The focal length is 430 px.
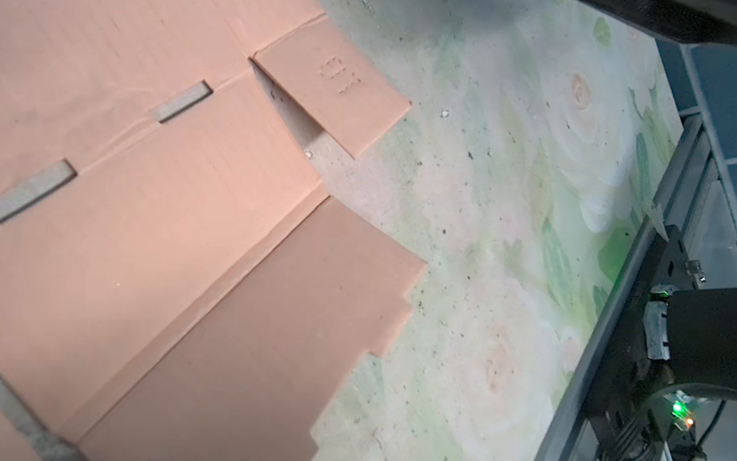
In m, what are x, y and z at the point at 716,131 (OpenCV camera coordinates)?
(0.364, -0.098, 0.543)

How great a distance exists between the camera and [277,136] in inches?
5.42

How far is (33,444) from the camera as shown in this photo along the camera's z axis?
0.260 feet

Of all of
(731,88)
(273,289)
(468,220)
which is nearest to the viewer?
(273,289)

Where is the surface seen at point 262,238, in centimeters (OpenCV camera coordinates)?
(-3.4, 0.3, 12.8)

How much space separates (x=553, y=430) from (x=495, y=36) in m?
0.195

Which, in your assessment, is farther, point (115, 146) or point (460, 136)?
point (460, 136)

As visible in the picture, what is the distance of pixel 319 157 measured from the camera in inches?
5.89

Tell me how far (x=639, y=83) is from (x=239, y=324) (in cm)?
42.5

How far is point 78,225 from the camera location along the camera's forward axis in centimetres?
9.2

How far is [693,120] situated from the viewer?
530 mm

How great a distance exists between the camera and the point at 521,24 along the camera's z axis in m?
0.278

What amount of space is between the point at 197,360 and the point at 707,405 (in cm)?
43.2

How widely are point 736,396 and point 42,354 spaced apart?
353mm

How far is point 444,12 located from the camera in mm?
221

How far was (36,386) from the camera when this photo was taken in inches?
3.20

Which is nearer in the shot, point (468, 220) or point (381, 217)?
point (381, 217)

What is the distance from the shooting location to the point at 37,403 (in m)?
0.081

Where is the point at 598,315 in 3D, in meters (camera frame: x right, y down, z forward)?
(0.137, 0.050, 0.291)

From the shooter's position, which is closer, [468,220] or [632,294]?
[468,220]

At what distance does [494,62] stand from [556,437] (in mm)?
184

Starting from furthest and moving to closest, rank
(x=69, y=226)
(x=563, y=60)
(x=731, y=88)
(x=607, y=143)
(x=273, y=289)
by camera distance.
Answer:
(x=731, y=88)
(x=607, y=143)
(x=563, y=60)
(x=273, y=289)
(x=69, y=226)

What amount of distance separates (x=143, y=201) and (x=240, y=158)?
3.3 cm
